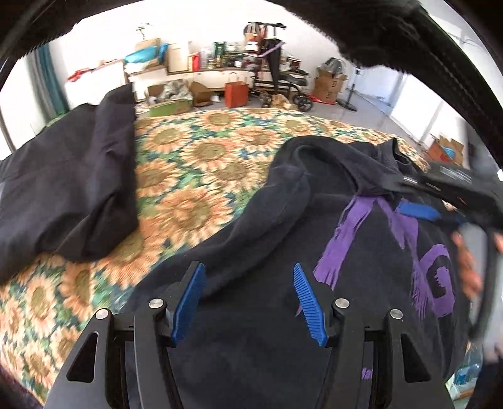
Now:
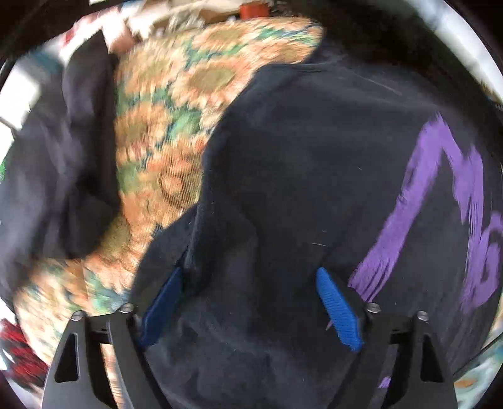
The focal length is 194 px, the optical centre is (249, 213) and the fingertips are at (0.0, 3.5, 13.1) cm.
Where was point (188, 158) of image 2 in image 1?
[193, 200]
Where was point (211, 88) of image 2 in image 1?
[210, 157]
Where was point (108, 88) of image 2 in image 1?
[133, 138]
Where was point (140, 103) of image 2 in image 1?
[157, 159]
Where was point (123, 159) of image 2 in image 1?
[141, 194]
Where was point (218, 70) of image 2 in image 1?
[214, 145]
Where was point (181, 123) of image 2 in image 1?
[188, 177]
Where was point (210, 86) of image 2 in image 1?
[209, 155]
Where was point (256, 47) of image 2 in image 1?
[241, 131]
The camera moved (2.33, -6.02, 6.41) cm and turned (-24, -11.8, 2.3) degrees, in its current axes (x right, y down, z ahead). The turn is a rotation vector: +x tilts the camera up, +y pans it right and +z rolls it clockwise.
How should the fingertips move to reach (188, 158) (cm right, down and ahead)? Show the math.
Match in image 1: (193, 200)
Lens distortion: too large to triangulate
Estimated depth ≈ 13.6 cm
Right of the camera ≈ -4.6 cm
Down from the camera ≈ -4.1 cm
From the fingertips = (right, down, depth) - fingertips = (-4.6, -4.1, 13.6) - (0.0, 3.5, 13.1) = (-4.6, -7.6, 0.5) cm
Would closing now pinch that exact spot? no
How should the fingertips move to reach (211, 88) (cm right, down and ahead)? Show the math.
Match in image 1: (210, 157)
Lens distortion: too large to triangulate
Estimated depth ≈ 14.4 cm
Right of the camera ≈ -3.4 cm
Down from the camera ≈ -11.1 cm
From the fingertips = (right, down, depth) - fingertips = (-3.4, -11.1, 14.4) - (0.0, 3.5, 13.1) = (-3.4, -14.6, 1.3) cm
Would closing now pinch that exact spot? no
